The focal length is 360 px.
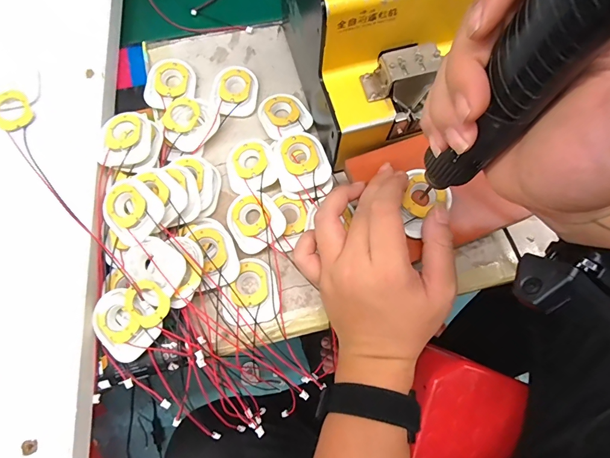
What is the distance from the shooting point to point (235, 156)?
0.35m

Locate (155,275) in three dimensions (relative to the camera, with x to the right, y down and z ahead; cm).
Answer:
(-12.8, 4.0, 30.4)

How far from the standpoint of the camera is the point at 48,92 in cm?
34.6

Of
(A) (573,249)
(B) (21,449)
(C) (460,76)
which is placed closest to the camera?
(C) (460,76)

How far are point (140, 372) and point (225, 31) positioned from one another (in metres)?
0.36

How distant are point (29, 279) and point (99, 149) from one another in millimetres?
128

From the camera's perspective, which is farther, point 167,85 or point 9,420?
point 167,85

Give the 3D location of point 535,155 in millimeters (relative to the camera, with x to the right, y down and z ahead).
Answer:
(108, -35, 168)

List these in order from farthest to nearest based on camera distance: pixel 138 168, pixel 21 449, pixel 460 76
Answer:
pixel 138 168
pixel 21 449
pixel 460 76

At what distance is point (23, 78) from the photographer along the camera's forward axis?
0.35m

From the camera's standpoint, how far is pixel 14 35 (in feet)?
1.22

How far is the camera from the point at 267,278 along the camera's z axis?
318 millimetres

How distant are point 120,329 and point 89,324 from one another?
0.079ft

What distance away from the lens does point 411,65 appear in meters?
0.27

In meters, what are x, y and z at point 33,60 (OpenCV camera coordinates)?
(-0.273, -0.169, 0.359)

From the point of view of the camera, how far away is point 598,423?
345 millimetres

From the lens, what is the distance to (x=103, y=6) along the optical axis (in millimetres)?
382

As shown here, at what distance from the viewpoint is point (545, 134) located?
0.532 ft

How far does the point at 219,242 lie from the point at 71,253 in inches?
4.86

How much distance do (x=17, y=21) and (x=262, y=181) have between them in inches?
12.55

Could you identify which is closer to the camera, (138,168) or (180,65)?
(138,168)

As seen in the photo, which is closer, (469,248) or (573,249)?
(573,249)

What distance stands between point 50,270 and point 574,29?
372 millimetres
